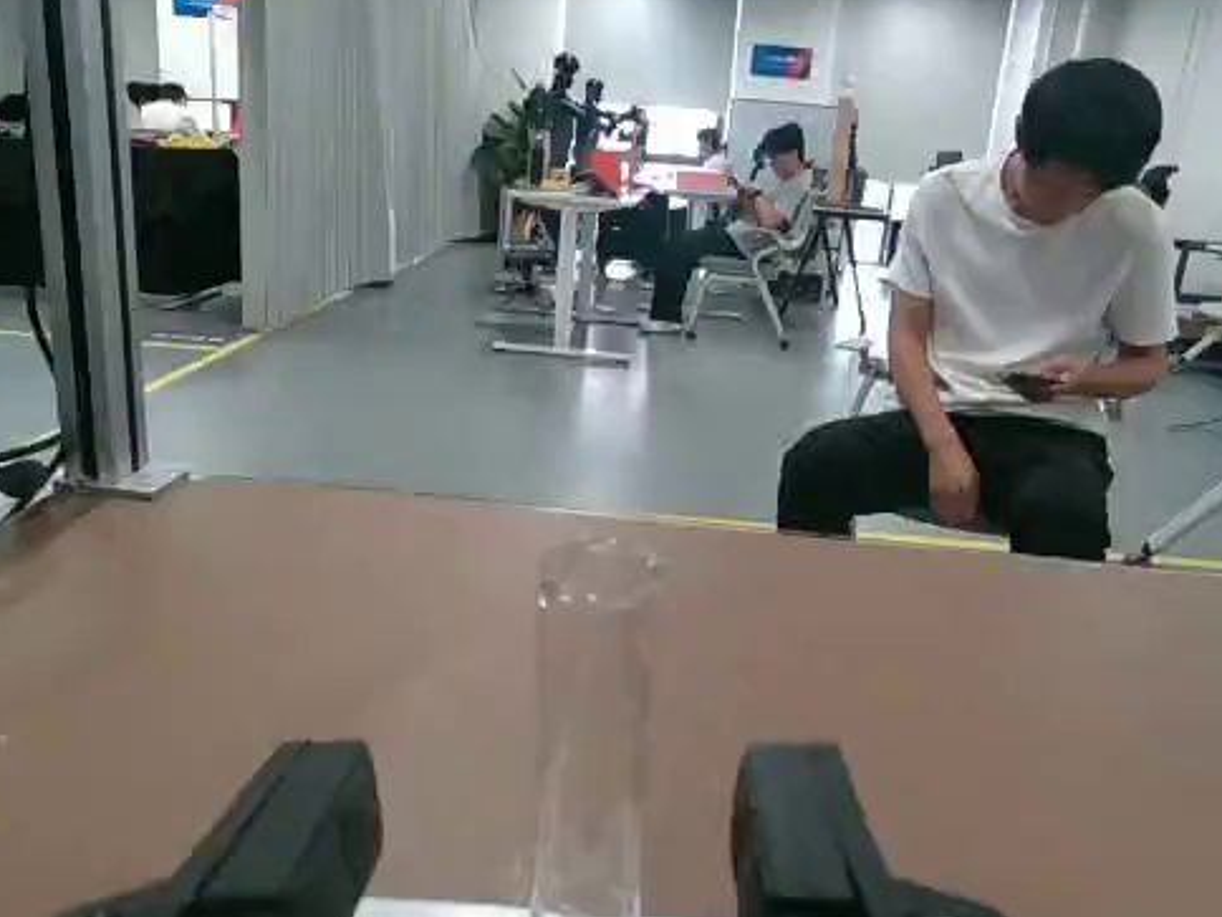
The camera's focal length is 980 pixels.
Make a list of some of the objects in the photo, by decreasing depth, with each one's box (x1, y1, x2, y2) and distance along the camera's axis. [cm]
green potted plant: [472, 101, 530, 237], 697.9 cm
office chair: [495, 215, 558, 311], 614.0 cm
white desk: [492, 189, 631, 366], 518.3 cm
office chair: [684, 189, 818, 349], 500.3 cm

